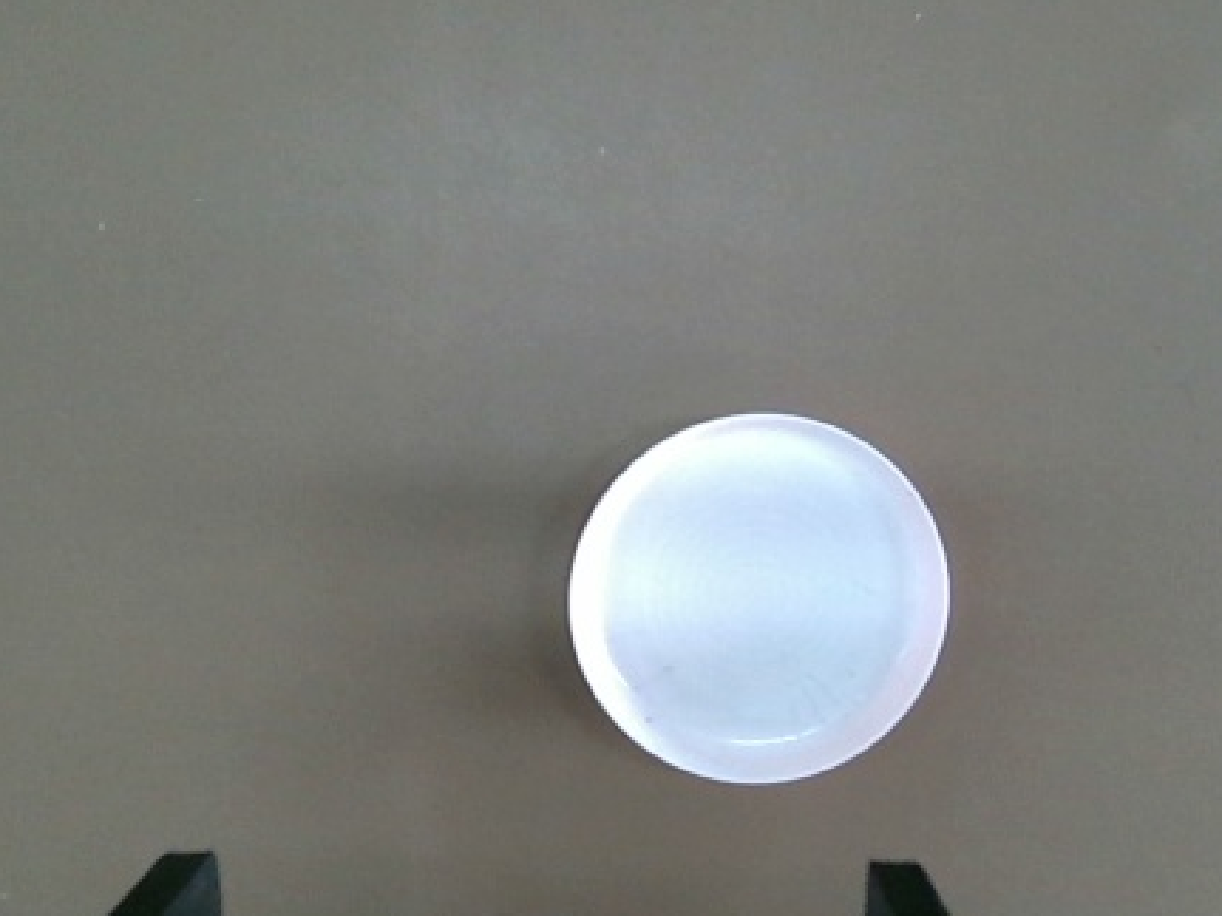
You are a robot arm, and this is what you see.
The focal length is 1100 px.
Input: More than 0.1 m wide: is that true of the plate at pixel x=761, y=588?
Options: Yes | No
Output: Yes
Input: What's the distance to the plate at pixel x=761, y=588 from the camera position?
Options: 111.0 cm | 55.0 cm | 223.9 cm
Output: 55.0 cm
